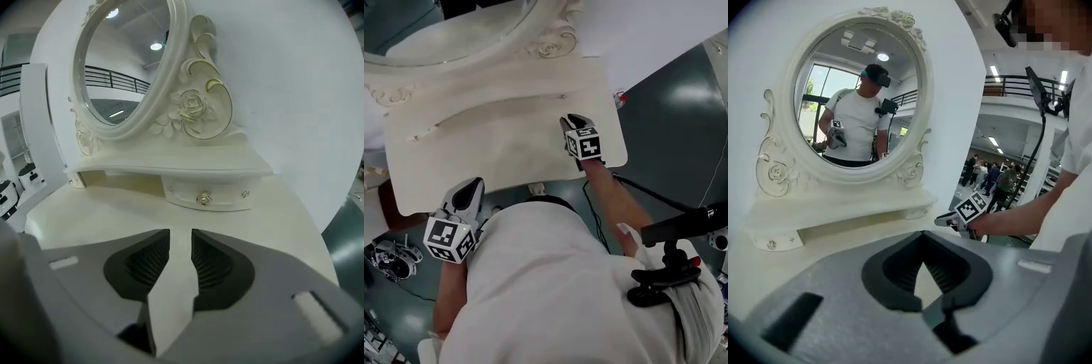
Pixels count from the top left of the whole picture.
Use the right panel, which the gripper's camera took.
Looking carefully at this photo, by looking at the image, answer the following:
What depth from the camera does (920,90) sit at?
39.4 cm

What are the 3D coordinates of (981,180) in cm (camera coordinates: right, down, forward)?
(312.2, -7.3, 412.0)

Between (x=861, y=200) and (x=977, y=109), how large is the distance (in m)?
1.150

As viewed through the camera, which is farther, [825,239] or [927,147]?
[927,147]

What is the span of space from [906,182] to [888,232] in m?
0.246

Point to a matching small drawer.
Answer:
[772,241]

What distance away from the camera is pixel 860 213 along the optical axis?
323mm

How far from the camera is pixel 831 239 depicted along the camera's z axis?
0.286 metres

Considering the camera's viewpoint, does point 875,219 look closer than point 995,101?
Yes

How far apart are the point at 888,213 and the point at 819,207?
0.284m

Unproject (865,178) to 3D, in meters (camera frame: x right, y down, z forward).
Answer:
(-0.164, -0.014, 0.382)

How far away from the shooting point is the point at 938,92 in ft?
1.426

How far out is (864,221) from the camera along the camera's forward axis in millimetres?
405

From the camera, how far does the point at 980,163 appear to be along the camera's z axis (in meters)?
4.216

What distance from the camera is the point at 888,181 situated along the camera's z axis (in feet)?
1.537

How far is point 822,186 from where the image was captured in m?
0.312

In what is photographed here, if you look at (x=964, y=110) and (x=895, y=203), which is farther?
(x=964, y=110)

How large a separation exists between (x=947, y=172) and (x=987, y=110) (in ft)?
9.413
